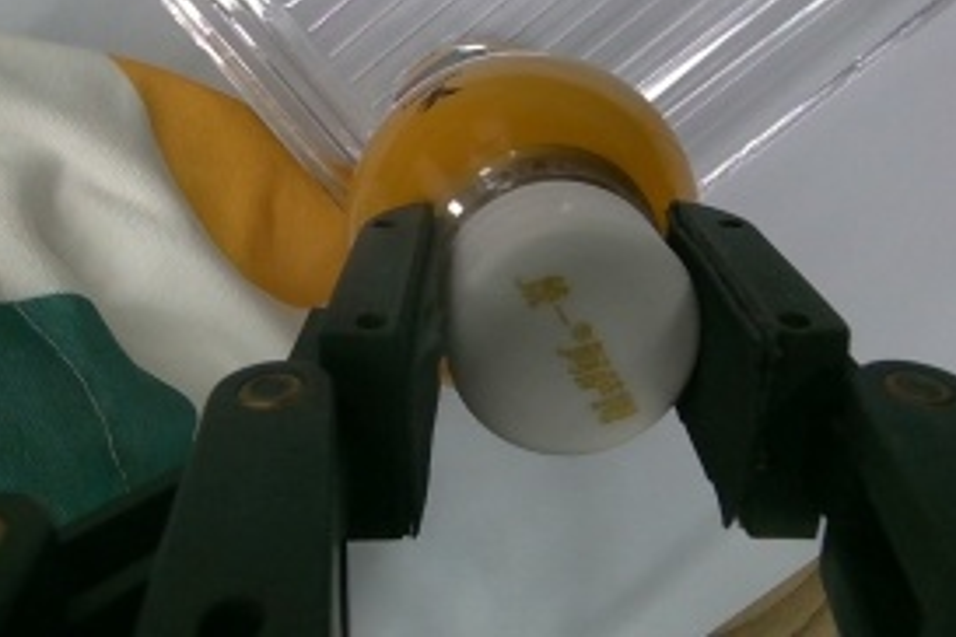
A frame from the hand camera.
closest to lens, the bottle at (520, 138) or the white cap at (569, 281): white cap
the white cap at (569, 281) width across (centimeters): 2.9
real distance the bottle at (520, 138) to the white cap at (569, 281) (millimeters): 32
